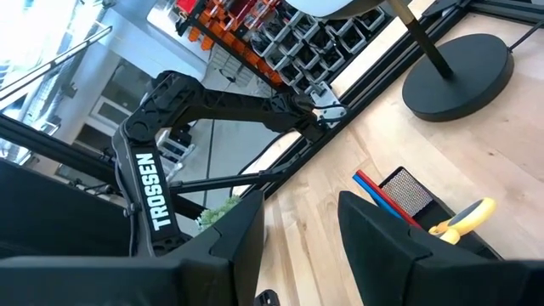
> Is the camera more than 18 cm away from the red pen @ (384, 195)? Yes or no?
Yes.
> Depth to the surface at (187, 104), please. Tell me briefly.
The surface at (187, 104) lies at roughly 39.5 cm from the camera.
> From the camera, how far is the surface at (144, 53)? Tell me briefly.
Along the camera's viewing axis, the surface at (144, 53) is 503.4 cm out.
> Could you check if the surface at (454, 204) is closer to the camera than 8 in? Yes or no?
No.
